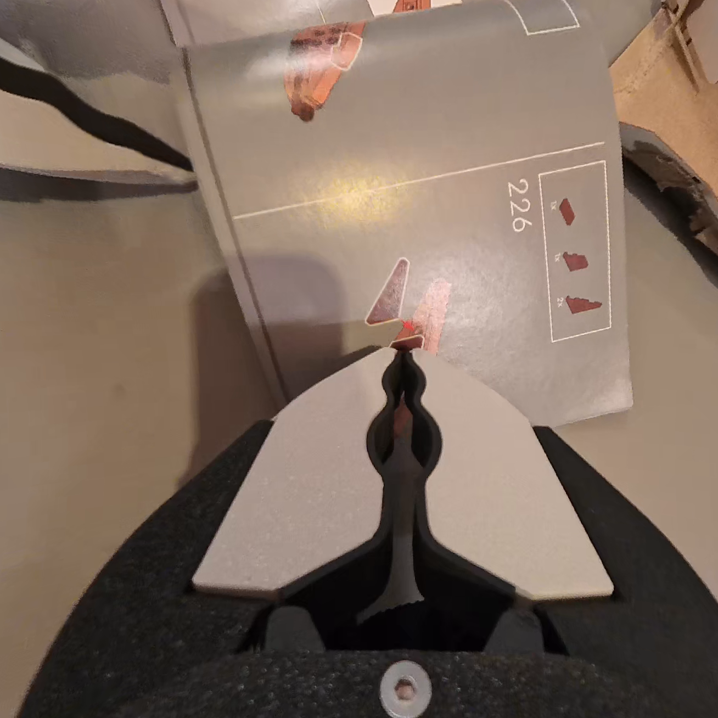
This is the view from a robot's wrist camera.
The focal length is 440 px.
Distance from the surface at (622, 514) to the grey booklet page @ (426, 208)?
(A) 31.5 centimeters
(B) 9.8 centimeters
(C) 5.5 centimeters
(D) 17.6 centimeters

B

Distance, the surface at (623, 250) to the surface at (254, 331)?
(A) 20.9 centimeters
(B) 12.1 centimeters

B

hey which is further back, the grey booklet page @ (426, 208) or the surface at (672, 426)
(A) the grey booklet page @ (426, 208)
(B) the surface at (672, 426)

B

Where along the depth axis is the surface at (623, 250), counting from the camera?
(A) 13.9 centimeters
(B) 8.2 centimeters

A

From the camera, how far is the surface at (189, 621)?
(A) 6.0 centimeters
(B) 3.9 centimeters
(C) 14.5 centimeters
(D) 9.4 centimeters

A

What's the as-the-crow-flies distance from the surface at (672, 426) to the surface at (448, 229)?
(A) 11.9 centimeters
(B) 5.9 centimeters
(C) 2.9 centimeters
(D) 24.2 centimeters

A

